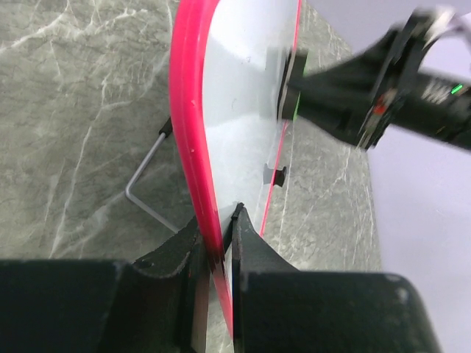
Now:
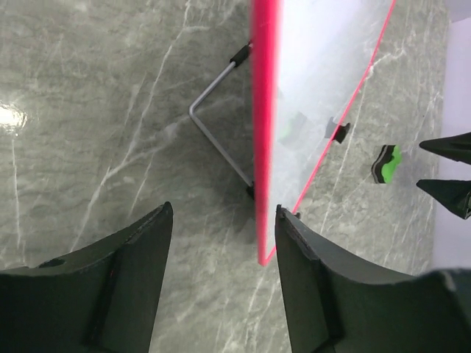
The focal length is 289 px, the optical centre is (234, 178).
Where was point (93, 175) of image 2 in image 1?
hidden
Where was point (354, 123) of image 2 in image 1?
[289, 163]
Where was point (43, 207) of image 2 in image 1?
out of view
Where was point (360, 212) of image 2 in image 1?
[309, 247]
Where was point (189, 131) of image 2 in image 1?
[121, 210]
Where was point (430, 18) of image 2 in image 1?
[339, 58]
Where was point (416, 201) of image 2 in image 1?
[358, 221]
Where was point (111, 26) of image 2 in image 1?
[17, 119]
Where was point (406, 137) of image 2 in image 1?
[339, 165]
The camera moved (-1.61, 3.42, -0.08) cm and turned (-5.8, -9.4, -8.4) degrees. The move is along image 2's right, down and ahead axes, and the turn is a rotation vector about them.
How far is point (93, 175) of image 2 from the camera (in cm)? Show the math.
Match in image 1: hidden, so can't triangulate
Depth ≈ 21.6 cm
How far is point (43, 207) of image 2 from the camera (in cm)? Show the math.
Match in image 1: out of view, so can't triangulate
Depth ≈ 19.6 cm
